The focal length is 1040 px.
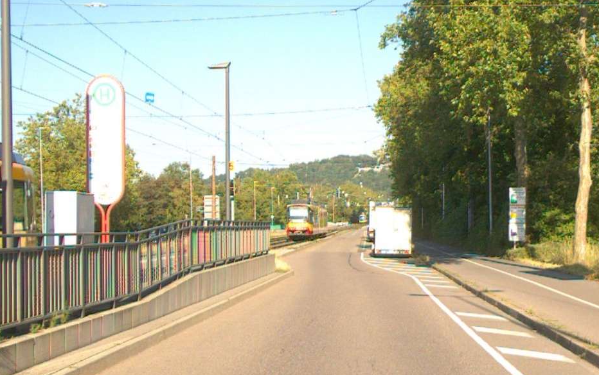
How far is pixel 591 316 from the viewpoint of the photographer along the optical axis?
1726cm

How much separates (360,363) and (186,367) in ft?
6.70

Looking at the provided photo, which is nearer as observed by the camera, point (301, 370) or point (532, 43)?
point (301, 370)

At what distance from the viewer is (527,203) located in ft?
153

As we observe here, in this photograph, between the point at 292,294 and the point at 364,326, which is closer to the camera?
the point at 364,326

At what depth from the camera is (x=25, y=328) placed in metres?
11.1

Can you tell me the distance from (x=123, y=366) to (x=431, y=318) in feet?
26.2

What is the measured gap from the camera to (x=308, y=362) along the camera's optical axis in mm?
11981

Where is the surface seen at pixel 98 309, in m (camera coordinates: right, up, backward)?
(-2.60, -1.51, -13.65)

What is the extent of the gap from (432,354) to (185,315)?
497 cm

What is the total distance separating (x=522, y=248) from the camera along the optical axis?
144ft

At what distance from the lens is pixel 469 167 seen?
63.3 meters

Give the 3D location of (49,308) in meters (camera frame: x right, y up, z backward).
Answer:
(-2.67, -1.24, -11.30)

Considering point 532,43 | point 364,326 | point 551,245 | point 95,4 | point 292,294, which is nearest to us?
point 364,326

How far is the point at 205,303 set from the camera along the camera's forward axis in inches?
735

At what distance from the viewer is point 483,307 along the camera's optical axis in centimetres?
2086

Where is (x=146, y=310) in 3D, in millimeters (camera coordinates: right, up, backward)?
(-2191, -1691, -15127)

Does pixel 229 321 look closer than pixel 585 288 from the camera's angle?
Yes

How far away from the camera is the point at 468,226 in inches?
2747

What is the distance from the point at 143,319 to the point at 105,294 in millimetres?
1507

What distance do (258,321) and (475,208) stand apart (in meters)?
49.0

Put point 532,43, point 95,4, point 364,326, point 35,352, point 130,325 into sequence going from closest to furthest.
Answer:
point 35,352
point 130,325
point 364,326
point 95,4
point 532,43

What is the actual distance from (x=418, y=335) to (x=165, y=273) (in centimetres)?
446
